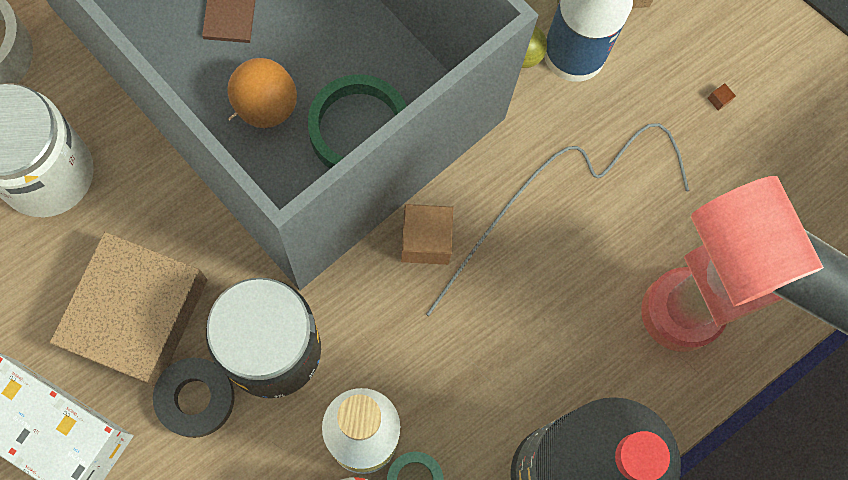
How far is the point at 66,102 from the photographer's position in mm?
1004

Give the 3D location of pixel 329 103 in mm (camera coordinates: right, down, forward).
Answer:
(-91, -131, 1005)

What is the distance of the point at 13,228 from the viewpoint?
971 mm

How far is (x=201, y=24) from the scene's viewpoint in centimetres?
102.7

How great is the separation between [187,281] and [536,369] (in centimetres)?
32.4

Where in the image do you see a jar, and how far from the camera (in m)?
[264,337], 0.832 m

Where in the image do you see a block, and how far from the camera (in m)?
(427, 234), 0.940 m

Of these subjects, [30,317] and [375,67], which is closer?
[30,317]

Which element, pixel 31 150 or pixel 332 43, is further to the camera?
pixel 332 43

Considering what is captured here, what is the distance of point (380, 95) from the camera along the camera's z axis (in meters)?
1.005

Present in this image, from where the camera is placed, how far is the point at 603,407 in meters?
0.707

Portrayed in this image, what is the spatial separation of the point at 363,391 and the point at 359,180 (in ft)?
0.533

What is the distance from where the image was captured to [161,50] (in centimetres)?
101.8

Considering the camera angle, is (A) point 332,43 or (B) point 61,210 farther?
(A) point 332,43

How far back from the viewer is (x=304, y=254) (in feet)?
2.857

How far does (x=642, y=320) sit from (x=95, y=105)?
1.834 feet

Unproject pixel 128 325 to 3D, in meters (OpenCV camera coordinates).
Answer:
(-0.256, 0.074, 0.906)

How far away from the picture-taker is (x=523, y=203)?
0.998 metres

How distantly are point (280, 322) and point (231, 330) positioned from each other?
0.129 feet
